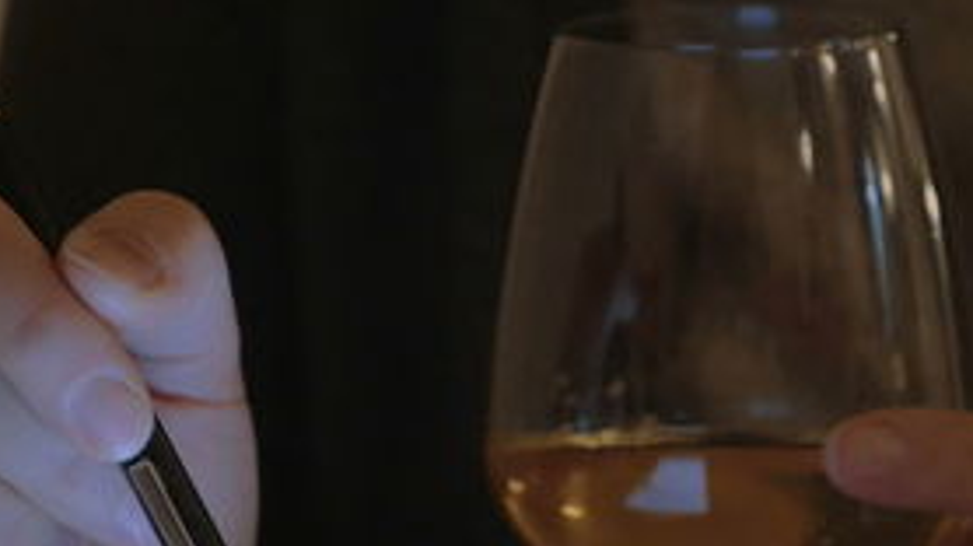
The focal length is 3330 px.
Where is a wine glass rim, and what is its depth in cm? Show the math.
Location: (736, 29)
Edge pixels: (561, 29), (897, 33)
Apparent size = √((897 - 561)² + (33 - 29)²) = 336 px
True size ≈ 6.1 cm
Distance from the camera = focal length · true size / apparent size = 3330 · 6.1 / 336 = 60.5 cm
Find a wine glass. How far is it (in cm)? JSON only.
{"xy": [712, 306], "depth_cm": 57.6}
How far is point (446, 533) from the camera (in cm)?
86.8
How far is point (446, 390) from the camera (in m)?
0.876
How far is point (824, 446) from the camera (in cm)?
57.7
